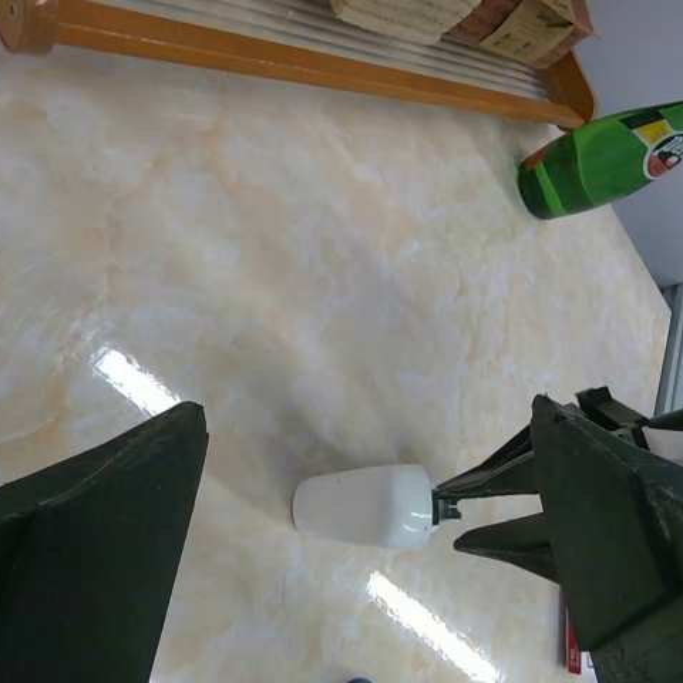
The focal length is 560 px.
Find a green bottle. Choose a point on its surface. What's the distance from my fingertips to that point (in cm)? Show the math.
Where the fingertips would meet: at (365, 414), depth ≈ 14.9 cm
Green bottle: at (615, 155), depth ≈ 43.2 cm
Forward = object depth - fingertip depth = 43.2 - 14.9 = 28.3 cm
Right of the fingertips ≈ 19.8 cm
Down from the fingertips ≈ -16.5 cm
Straight-line distance = sqrt(forward^2 + right^2 + down^2) = sqrt(28.3^2 + 19.8^2 + (-16.5)^2) = 38.3 cm
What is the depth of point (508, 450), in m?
0.302
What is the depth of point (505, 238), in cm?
46.4
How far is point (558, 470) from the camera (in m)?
0.124
